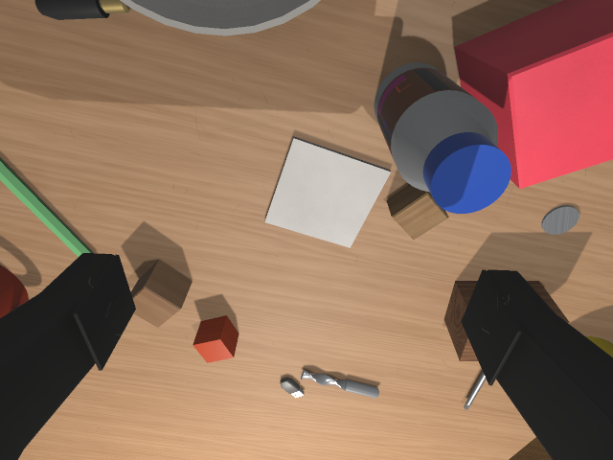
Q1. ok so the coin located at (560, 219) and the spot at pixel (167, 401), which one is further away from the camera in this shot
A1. The spot at pixel (167, 401).

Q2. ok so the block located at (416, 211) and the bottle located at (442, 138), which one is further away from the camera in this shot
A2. The block.

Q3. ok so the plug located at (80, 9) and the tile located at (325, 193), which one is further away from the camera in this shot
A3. The tile.

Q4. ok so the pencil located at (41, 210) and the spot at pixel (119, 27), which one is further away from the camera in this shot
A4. The pencil located at (41, 210).

